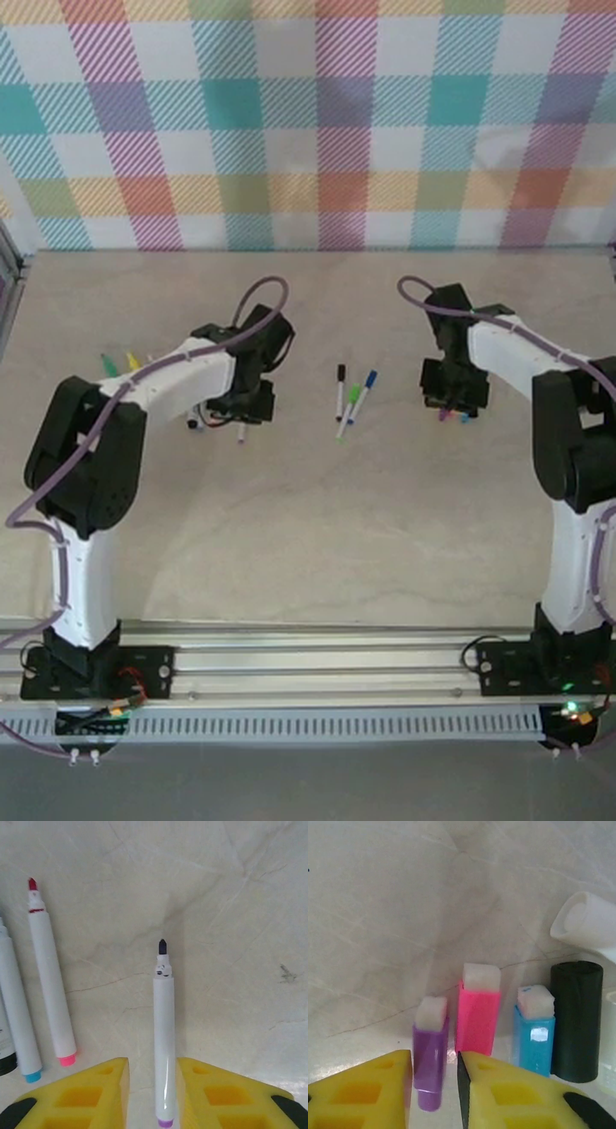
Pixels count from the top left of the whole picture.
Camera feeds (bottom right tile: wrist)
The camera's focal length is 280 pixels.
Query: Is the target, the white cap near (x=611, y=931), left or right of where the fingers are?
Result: right
